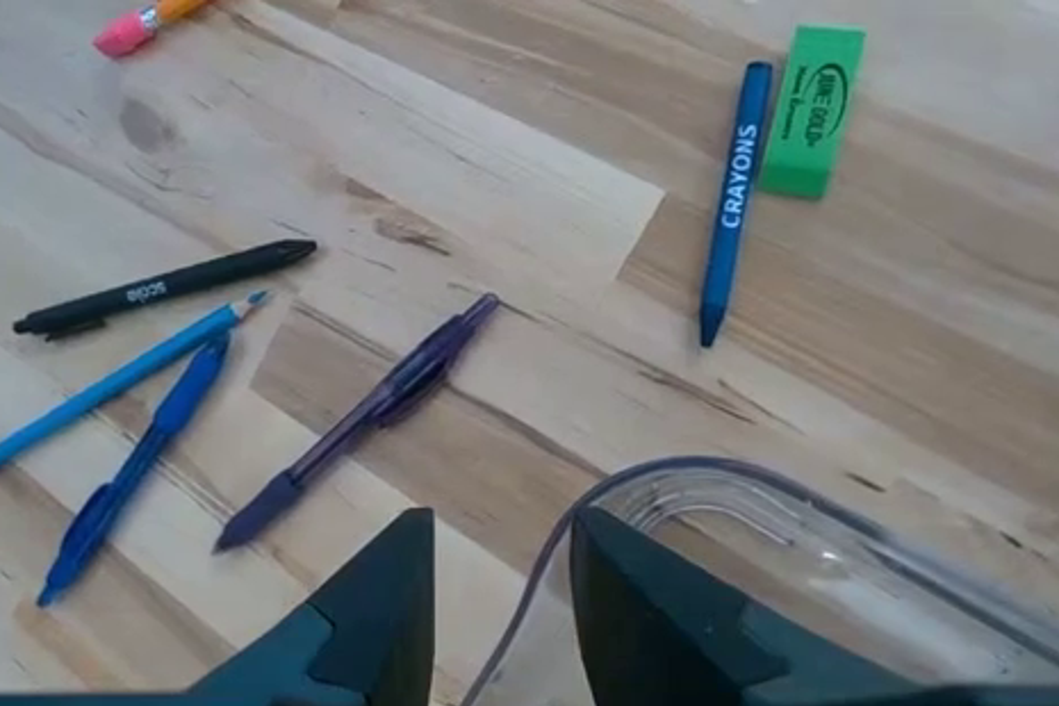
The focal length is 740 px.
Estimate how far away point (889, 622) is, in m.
0.216
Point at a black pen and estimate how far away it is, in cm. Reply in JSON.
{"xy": [74, 317], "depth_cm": 30.9}
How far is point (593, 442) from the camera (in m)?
0.245
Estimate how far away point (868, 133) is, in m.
0.222
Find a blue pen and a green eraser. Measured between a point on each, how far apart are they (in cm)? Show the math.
Blue pen: at (741, 162), depth ≈ 22.8 cm
Green eraser: at (818, 78), depth ≈ 22.0 cm
Offset across the image ≈ 3.1 cm
Depth offset = 22.8 - 22.0 = 0.8 cm
Distance = sqrt(offset across the image^2 + depth offset^2) = sqrt(3.1^2 + 0.8^2) = 3.2 cm
